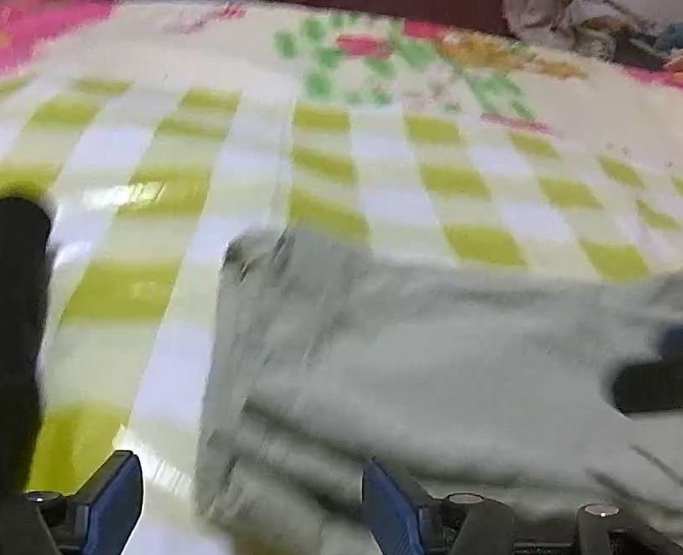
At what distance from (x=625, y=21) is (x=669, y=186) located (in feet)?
5.355

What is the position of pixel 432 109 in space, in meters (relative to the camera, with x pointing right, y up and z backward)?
(0.103, 0.184, -0.676)

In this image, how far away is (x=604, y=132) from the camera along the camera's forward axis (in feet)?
2.472

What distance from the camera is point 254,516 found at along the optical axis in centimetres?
18.6

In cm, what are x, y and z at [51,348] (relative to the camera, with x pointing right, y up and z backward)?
(-13.7, -3.3, -27.6)

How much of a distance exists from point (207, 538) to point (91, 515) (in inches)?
4.69

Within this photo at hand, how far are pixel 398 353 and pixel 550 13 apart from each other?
84.75 inches

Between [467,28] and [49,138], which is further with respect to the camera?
[467,28]

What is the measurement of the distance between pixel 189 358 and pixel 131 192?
0.168m

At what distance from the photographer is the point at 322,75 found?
0.741m

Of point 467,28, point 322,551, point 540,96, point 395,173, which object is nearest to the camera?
point 322,551

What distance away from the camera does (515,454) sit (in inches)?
8.49

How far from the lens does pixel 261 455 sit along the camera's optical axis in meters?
0.202

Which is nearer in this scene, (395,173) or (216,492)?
(216,492)

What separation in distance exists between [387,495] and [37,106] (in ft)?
1.648

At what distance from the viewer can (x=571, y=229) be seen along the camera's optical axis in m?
0.478

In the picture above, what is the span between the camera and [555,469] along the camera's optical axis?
0.213m

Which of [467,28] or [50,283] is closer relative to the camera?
[50,283]

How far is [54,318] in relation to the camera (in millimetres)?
295

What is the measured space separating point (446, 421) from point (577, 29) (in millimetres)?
2192

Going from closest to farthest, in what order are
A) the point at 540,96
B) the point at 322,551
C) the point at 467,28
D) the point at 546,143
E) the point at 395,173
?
1. the point at 322,551
2. the point at 395,173
3. the point at 546,143
4. the point at 540,96
5. the point at 467,28

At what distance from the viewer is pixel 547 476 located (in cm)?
21.0

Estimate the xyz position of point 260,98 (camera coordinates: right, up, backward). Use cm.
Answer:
(-8.0, 18.6, -63.3)
